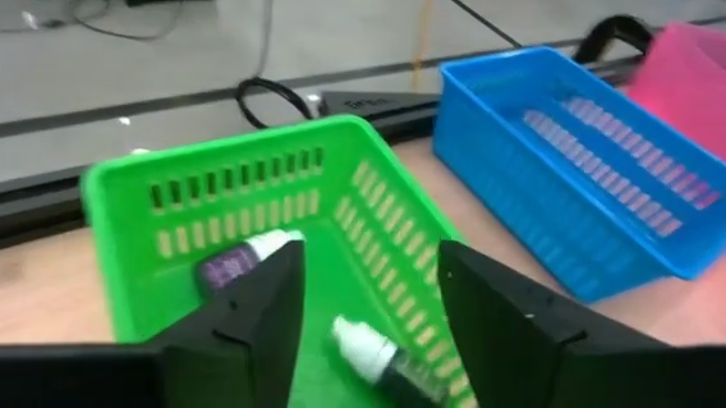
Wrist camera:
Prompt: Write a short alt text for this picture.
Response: Dark gripper fingers over a green basket containing two white-capped bottles, beside a blue basket.

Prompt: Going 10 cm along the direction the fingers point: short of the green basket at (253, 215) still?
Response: nope

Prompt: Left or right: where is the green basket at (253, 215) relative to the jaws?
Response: left

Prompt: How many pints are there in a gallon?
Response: There are 8 pints in a gallon.

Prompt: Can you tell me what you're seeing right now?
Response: I see a green basket holding two small dark containers with white caps, with a blue basket and part of something pink to the right, and dark gripper fingers in the foreground.

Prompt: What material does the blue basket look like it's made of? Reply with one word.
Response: Plastic

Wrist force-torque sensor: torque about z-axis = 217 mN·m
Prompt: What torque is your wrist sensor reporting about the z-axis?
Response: 217 mN·m

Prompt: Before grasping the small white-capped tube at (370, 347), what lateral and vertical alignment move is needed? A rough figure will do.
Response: right by 0 cm, down by 6 cm

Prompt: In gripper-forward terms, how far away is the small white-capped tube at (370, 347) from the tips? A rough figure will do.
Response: 3 cm

